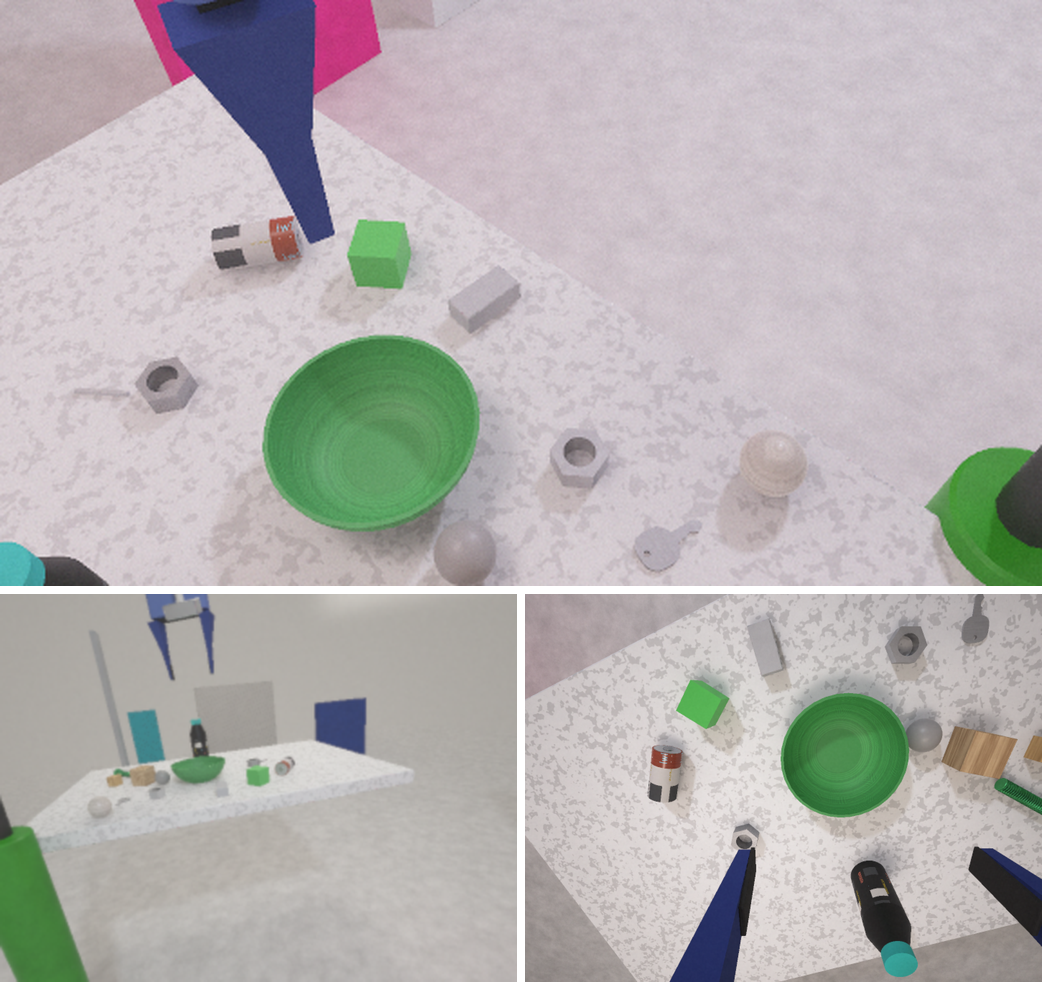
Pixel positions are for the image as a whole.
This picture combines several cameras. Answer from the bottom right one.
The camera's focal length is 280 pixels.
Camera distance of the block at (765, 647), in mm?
I'd estimate 286 millimeters.

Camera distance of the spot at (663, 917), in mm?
I'd estimate 433 millimeters.

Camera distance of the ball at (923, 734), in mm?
I'd estimate 290 millimeters.

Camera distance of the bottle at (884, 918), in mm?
I'd estimate 290 millimeters.

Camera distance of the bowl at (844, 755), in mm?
I'd estimate 333 millimeters.

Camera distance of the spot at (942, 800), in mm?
I'd estimate 348 millimeters.

